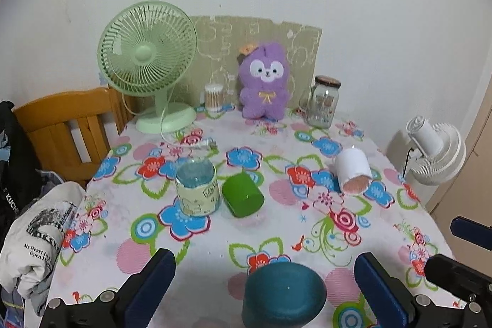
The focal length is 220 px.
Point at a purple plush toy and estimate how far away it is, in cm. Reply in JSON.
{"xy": [264, 71], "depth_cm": 52.7}
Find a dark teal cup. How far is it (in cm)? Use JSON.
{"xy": [285, 295], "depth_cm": 14.5}
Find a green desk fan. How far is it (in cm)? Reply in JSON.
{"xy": [147, 45], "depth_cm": 31.3}
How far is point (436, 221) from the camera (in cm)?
110.8
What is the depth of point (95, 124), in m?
0.551
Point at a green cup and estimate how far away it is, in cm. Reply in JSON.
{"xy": [242, 196], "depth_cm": 30.8}
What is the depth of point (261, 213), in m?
0.348
